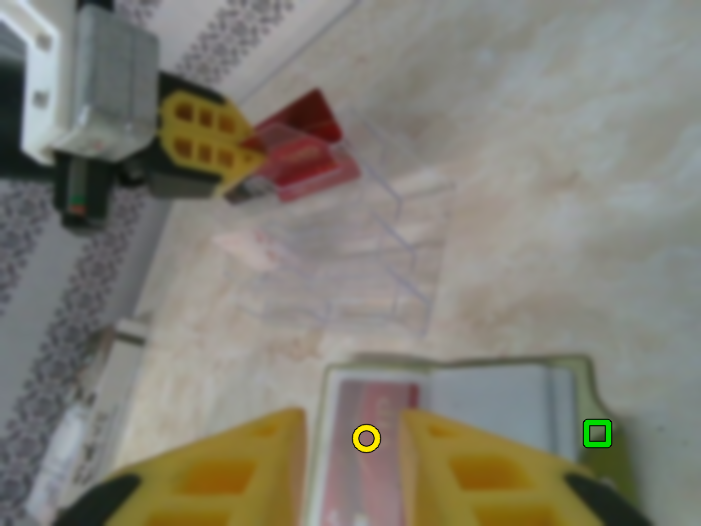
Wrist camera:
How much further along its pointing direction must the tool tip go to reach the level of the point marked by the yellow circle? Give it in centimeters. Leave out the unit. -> 11.0
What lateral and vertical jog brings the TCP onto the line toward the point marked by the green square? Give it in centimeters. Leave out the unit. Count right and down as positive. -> (+10.2, +6.7)
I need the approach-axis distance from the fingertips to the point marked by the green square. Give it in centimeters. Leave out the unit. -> 6.1
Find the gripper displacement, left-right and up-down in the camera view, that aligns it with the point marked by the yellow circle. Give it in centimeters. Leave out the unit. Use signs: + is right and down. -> (+0.9, +12.2)
